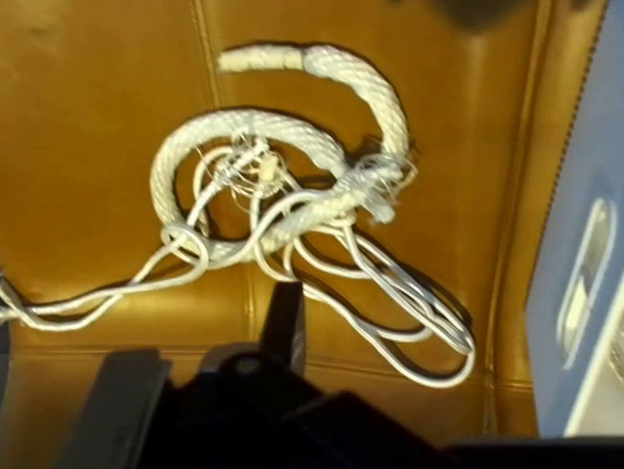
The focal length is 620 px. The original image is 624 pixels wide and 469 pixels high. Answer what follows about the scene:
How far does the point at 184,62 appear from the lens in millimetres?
422

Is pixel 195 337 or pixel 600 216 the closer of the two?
pixel 600 216

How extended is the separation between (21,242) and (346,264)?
0.889 ft

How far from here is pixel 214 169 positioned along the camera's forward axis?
46.8 centimetres

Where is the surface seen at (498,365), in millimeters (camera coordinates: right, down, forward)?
(156, 110, 505)

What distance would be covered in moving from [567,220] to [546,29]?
4.56 inches

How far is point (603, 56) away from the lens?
13.07 inches

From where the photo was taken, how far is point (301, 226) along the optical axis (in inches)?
18.50

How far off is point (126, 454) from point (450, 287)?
41.2 cm

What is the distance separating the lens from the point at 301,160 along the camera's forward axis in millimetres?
446

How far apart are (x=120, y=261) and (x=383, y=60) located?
0.282m

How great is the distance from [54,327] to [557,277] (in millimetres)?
423

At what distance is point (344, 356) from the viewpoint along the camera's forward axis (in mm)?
534

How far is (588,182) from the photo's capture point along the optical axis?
1.085 feet

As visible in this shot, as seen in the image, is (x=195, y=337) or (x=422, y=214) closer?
(x=422, y=214)

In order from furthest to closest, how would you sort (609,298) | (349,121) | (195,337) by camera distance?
(195,337)
(349,121)
(609,298)

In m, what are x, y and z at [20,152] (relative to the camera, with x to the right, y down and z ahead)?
(-0.217, -0.061, 0.483)

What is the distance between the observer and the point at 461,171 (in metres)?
0.425

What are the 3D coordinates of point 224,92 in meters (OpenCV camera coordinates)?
(-0.059, -0.097, 0.429)

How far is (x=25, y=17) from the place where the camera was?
0.422 meters

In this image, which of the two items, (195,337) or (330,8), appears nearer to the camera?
(330,8)

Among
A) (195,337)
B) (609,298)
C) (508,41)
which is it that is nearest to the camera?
(609,298)

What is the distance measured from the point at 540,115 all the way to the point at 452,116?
0.184ft
